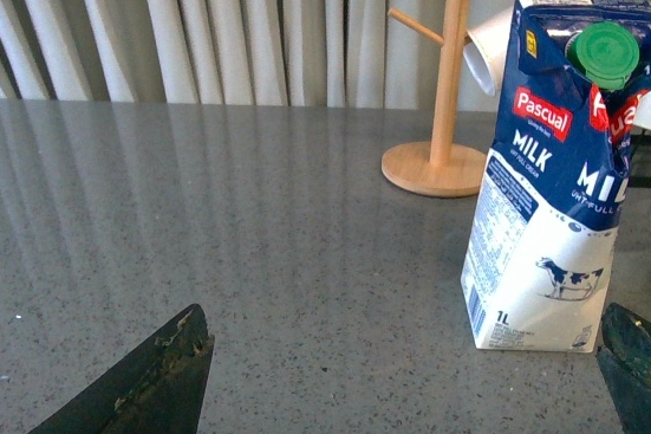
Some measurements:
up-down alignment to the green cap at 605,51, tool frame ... up: 2.5 cm
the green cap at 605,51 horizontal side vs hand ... right
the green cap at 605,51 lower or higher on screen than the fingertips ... higher
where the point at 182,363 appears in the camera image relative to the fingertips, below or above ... below
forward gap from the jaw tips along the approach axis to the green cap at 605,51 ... 14.8 cm
